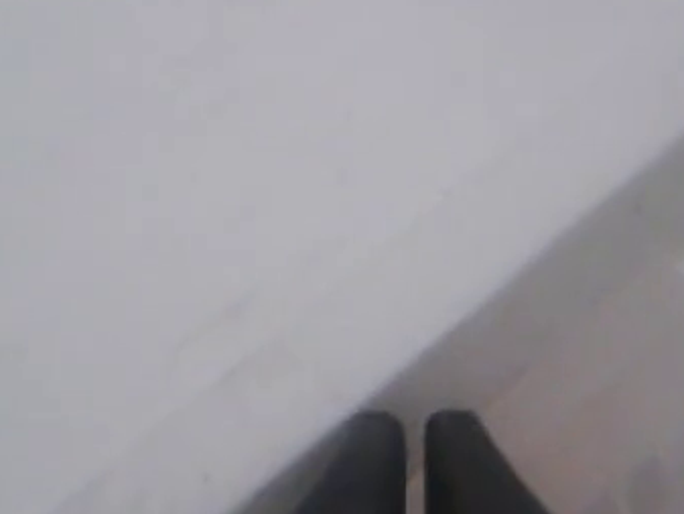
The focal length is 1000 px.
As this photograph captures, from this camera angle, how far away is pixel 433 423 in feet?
0.37

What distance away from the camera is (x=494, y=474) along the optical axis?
99 mm

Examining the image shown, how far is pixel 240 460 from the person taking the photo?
126 mm

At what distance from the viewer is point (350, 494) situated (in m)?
0.09

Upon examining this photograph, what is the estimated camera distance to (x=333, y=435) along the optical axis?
12.4 centimetres
